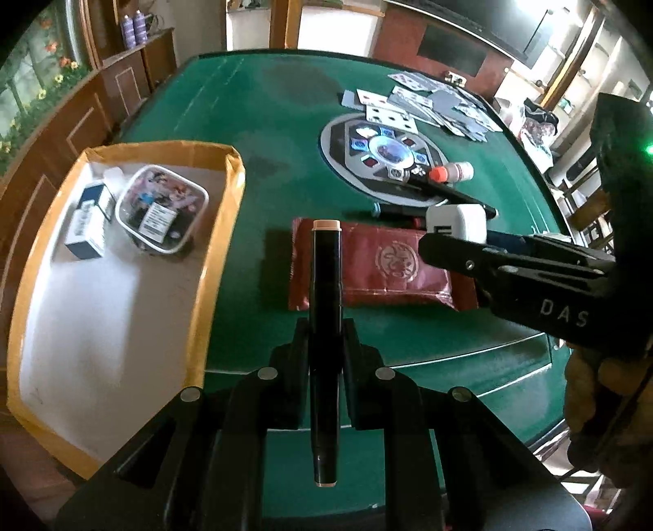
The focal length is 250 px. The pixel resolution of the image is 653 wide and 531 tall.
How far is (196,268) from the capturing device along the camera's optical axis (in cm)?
19.8

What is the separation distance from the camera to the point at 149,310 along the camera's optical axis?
17.5 centimetres

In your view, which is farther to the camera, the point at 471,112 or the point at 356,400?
the point at 471,112

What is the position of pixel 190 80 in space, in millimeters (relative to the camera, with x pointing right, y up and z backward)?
(-272, 379, -353)

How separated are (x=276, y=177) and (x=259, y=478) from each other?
0.27 meters

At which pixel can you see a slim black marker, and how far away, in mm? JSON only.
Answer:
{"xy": [324, 310], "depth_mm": 106}

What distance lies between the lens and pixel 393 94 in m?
0.40

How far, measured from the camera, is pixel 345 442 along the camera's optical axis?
165mm

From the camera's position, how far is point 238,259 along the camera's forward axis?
0.707ft

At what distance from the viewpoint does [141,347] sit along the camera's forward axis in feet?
0.53

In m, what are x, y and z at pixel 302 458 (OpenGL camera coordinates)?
(-0.017, -0.148, -0.155)

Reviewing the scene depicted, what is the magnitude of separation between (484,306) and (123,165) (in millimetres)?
441

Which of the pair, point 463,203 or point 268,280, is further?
point 463,203

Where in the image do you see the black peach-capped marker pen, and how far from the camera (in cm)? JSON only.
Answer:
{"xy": [325, 286], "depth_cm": 10.7}

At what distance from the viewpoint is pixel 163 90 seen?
33.1 centimetres

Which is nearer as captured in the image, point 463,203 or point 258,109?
point 463,203

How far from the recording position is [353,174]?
279 mm

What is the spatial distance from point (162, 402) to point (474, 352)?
0.29 m

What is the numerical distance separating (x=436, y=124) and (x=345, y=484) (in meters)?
0.53

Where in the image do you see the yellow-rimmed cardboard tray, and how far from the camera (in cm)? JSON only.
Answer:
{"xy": [212, 261], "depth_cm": 17.2}
